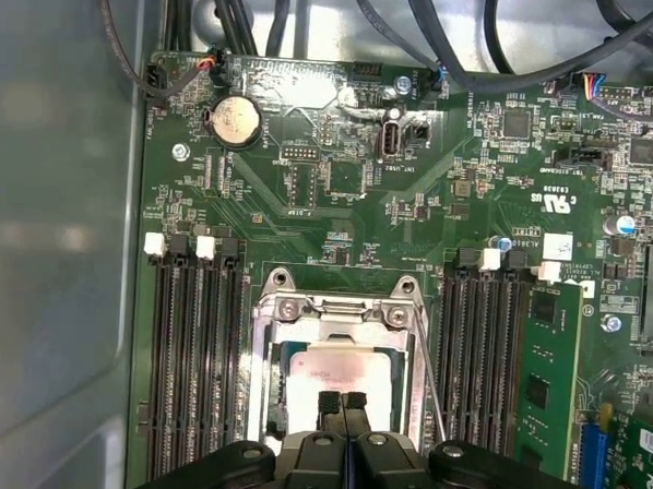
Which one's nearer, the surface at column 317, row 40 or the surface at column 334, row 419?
the surface at column 334, row 419
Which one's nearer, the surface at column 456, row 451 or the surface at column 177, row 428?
the surface at column 456, row 451
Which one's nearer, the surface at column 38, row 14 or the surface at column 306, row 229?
the surface at column 38, row 14
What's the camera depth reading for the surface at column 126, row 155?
around 6.9 inches
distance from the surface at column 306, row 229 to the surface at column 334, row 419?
around 3.2 inches
